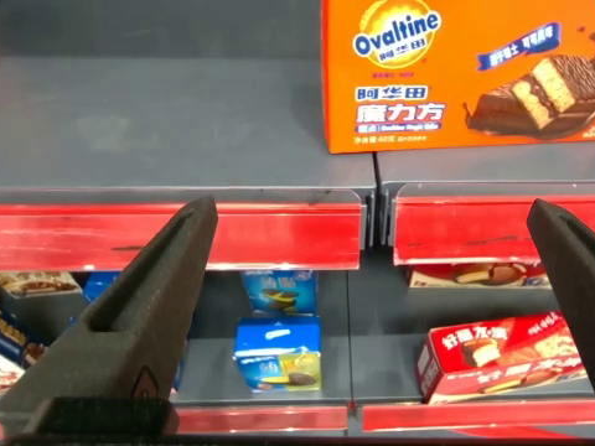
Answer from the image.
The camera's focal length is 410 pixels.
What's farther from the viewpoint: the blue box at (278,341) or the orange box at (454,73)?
The blue box.
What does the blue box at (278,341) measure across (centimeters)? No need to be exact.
About 9 cm.
